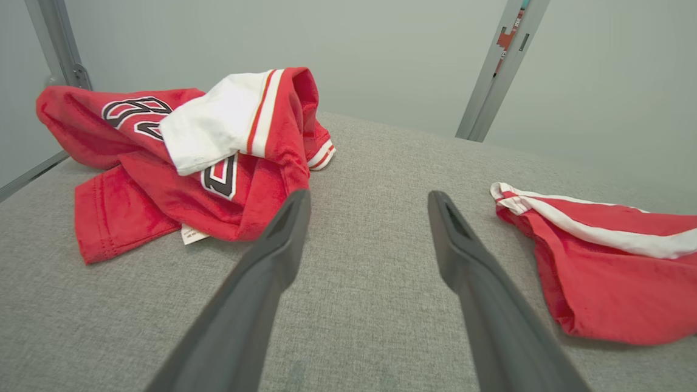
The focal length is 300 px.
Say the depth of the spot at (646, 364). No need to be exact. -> 0.18 meters
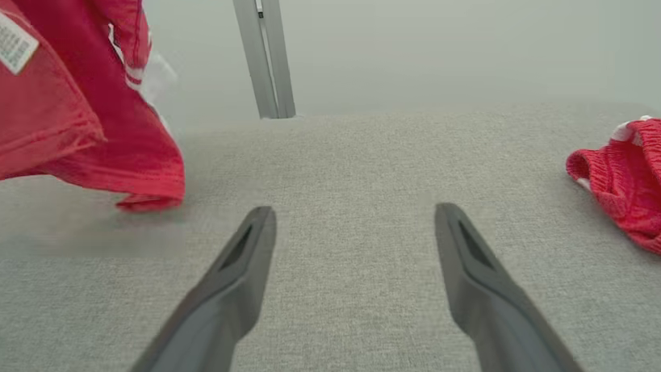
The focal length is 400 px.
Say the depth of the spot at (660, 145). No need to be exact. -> 0.27 meters
